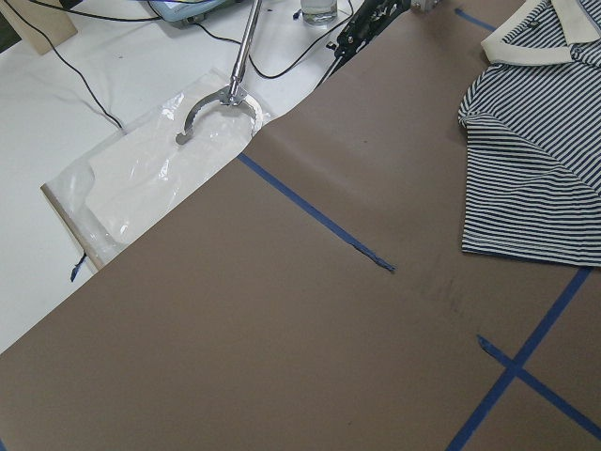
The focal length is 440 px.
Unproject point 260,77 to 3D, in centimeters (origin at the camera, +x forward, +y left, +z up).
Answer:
(79.5, 7.3, 27.4)

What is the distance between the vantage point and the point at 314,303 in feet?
1.530

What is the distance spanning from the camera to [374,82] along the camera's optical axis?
613 millimetres

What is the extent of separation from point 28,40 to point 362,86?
2.339 feet

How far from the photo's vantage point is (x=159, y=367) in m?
0.452

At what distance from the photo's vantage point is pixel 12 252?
668mm

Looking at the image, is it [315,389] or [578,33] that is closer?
[315,389]

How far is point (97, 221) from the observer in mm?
676

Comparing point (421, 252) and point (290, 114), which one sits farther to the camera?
point (290, 114)

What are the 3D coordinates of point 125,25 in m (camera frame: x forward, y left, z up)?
(0.914, 0.368, 0.424)

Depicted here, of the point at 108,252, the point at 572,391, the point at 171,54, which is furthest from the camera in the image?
the point at 171,54

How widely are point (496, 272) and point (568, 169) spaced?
16.4 cm

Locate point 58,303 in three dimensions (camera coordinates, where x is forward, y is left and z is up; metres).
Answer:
(0.617, 0.343, -0.106)

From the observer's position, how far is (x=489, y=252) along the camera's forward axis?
1.539ft

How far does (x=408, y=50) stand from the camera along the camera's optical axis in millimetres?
636

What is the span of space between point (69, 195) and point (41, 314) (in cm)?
19.8

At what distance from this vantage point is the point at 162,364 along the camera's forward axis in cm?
45.3

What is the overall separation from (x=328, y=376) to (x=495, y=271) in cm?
20.7

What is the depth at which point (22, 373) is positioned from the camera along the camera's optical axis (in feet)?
1.529

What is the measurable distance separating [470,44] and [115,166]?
22.91 inches

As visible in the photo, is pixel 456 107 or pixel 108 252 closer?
pixel 456 107

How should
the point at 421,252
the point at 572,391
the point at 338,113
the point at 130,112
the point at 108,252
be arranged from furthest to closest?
the point at 130,112, the point at 108,252, the point at 338,113, the point at 421,252, the point at 572,391

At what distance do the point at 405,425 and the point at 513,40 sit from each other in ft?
1.755
